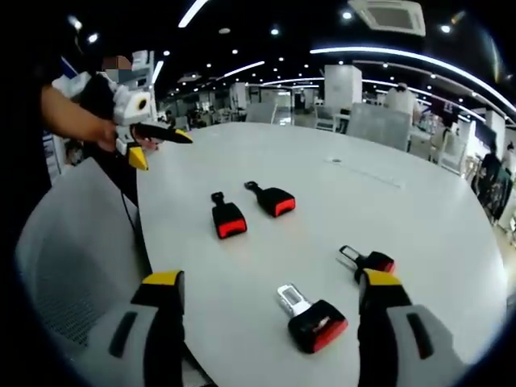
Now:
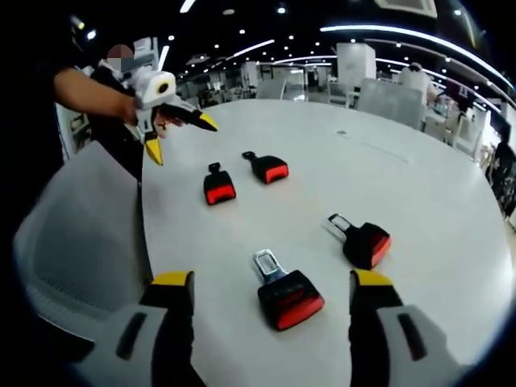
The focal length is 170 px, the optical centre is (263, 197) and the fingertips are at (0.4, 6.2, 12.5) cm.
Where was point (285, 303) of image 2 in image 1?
[317, 329]
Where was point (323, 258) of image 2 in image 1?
[339, 287]
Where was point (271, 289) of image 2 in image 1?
[303, 319]
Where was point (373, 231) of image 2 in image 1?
[380, 259]
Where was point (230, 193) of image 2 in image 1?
[242, 227]
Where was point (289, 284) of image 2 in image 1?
[317, 312]
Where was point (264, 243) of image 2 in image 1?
[284, 277]
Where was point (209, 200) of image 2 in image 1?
[220, 234]
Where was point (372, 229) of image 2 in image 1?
[378, 257]
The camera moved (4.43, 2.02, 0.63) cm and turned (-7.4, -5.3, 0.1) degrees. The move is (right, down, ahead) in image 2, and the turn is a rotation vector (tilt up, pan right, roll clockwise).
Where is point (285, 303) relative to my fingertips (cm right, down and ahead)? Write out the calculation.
Match in image 1: (317, 329)
Lens distortion: too large to triangulate
Depth ≈ 11.7 cm
Right of the camera ≈ 1.7 cm
Down from the camera ≈ 8.6 cm
From the fingertips = (right, down, depth) - fingertips = (1.7, 8.6, 11.7) - (0.4, 6.2, 12.5) = (1.3, 2.4, -0.8) cm
Would closing now pinch that exact spot? no
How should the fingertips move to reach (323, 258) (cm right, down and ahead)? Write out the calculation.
Match in image 1: (339, 287)
Lens distortion: too large to triangulate
Depth ≈ 18.1 cm
Right of the camera ≈ 7.0 cm
Down from the camera ≈ 7.1 cm
From the fingertips = (right, down, depth) - fingertips = (7.0, 7.1, 18.1) - (0.4, 6.2, 12.5) = (6.6, 0.9, 5.6) cm
Would closing now pinch that exact spot? no
